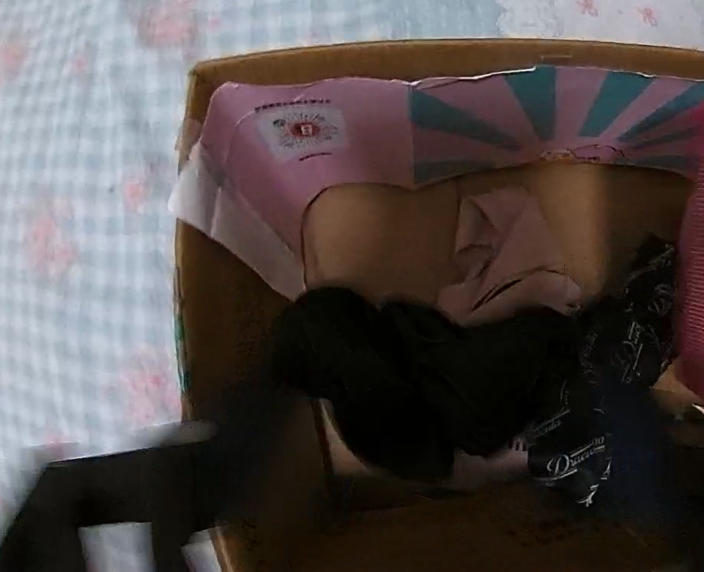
What's the distance from my viewpoint to the spot at (180, 169)?
Estimated at 12.6 centimetres.
What depth does the camera see the spot at (473, 31) at?
About 22.1 centimetres.
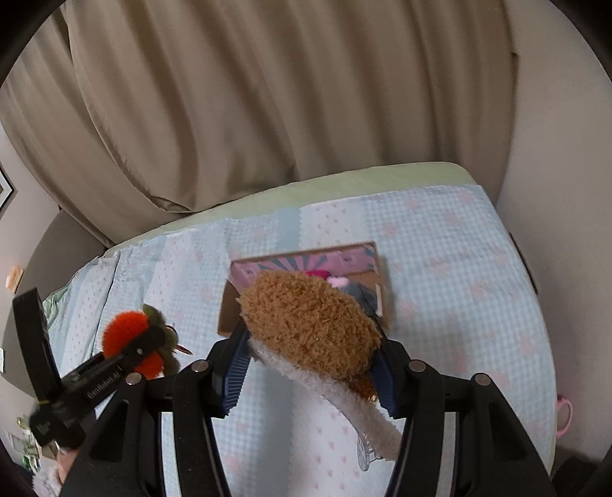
What's the distance from my viewpoint to the spot at (270, 356)?
Estimated at 9.0 centimetres.
What depth does the camera see the spot at (346, 432) at?
About 33.9 centimetres.
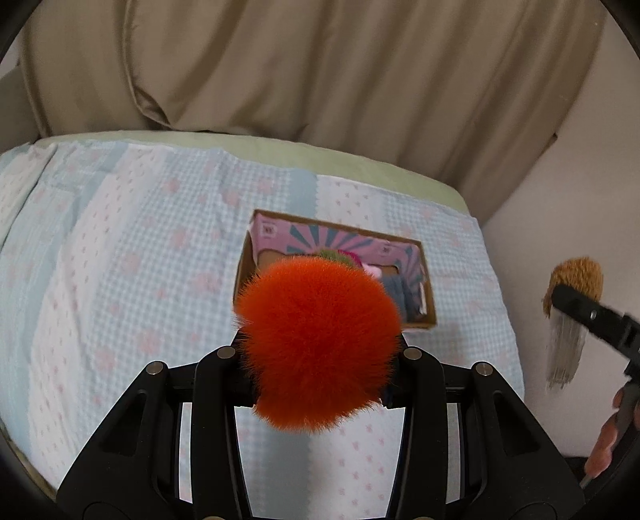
What's the distance from my viewpoint to the spot at (209, 60)?
Estimated at 46.3 centimetres.
What depth does the camera see the spot at (140, 166) at?
About 50.2 centimetres.
